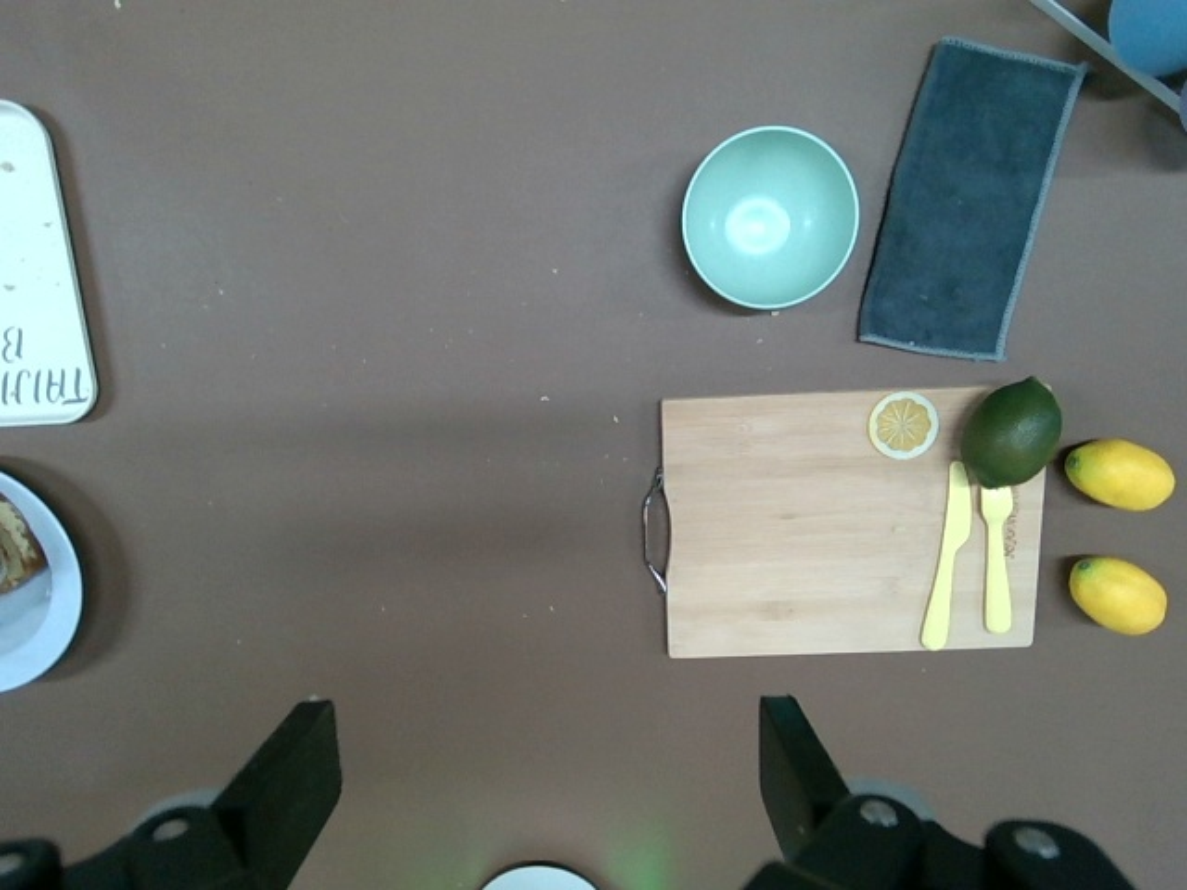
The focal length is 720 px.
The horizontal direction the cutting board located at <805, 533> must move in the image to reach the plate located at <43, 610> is left.
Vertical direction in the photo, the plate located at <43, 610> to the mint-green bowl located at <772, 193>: up.
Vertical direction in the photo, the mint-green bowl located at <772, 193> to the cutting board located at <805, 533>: down.
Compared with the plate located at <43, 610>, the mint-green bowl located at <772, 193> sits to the right in the photo.
